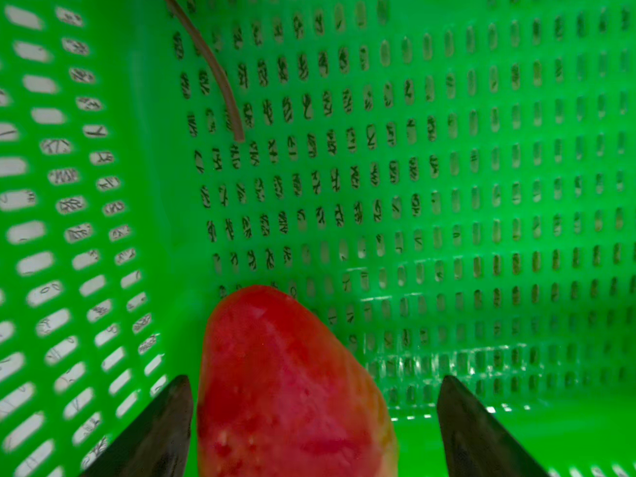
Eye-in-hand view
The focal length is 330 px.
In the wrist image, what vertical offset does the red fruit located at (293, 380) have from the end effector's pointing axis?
The TCP, moving up or down in the tool frame to center on the red fruit located at (293, 380), needs to go 0.6cm up.
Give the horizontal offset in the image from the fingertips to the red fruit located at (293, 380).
The arm's lateral step to align the jaws with the red fruit located at (293, 380) is 0.6cm left.
